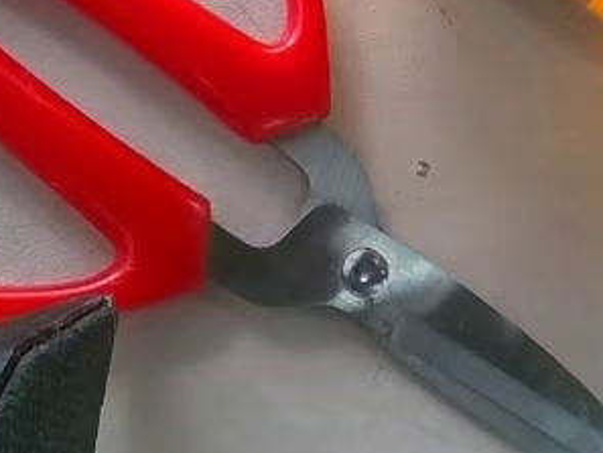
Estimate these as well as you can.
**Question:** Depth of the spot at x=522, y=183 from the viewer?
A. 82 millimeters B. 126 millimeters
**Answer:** B

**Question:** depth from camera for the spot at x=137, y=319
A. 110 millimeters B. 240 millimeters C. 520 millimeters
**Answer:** A

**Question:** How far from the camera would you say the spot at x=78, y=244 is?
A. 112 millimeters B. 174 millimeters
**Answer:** A

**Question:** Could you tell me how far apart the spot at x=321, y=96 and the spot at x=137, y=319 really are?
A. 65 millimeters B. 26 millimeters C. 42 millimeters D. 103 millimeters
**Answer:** C

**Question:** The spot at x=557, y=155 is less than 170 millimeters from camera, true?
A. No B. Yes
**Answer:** B

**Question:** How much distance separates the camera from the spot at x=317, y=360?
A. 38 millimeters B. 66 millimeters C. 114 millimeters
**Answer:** C

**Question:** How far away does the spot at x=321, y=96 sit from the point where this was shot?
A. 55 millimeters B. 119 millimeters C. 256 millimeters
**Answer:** B

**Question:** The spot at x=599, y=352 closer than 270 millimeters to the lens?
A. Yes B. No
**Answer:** A

